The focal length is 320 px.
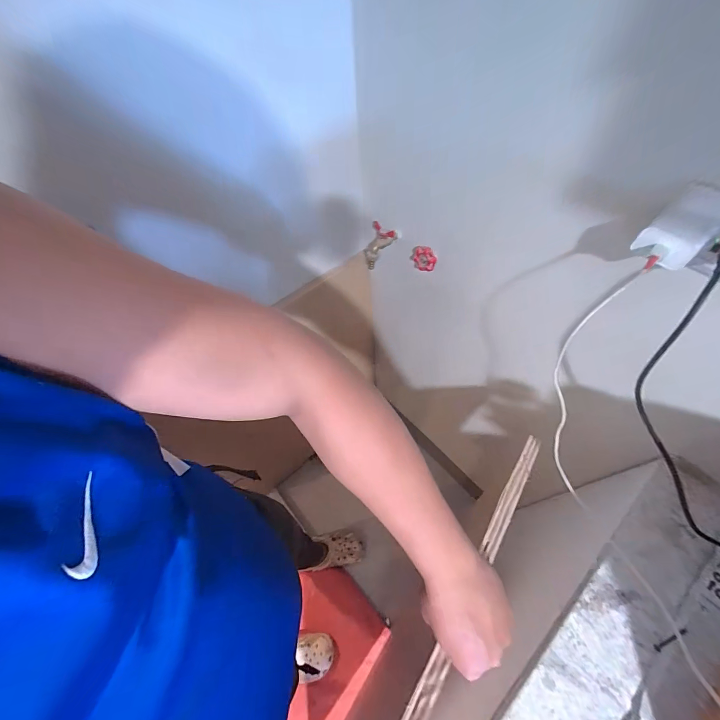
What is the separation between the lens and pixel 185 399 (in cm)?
20.9

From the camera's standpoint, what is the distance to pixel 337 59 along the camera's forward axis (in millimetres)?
339

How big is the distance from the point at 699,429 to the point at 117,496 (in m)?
0.681

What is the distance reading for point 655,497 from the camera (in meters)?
0.461

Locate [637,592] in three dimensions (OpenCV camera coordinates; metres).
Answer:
(0.359, 0.300, 0.414)

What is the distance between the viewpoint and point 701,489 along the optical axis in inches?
18.29

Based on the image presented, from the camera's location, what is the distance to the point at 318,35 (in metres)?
0.286

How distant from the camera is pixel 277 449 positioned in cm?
139.9

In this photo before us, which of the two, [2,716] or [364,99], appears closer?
[2,716]

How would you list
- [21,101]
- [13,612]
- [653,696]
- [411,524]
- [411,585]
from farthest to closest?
[411,585] → [21,101] → [653,696] → [411,524] → [13,612]

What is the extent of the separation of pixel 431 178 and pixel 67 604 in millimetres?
738

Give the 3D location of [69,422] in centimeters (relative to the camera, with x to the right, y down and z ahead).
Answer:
(-13.7, 3.0, 15.1)

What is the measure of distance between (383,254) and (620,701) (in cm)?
74.5

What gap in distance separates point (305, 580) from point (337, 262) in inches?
44.49

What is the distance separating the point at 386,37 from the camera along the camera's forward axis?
12.55 inches

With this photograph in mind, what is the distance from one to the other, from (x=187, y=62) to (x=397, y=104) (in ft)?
0.876

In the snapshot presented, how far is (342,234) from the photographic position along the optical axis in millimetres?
772

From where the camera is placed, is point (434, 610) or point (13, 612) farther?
point (434, 610)

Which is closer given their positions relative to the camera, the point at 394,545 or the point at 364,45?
the point at 364,45

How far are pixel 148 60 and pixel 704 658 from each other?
3.149ft

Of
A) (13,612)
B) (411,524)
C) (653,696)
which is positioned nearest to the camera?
(13,612)

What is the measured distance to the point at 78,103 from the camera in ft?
1.433

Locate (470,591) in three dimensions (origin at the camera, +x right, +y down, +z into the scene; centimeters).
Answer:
(10.5, 22.0, 30.5)
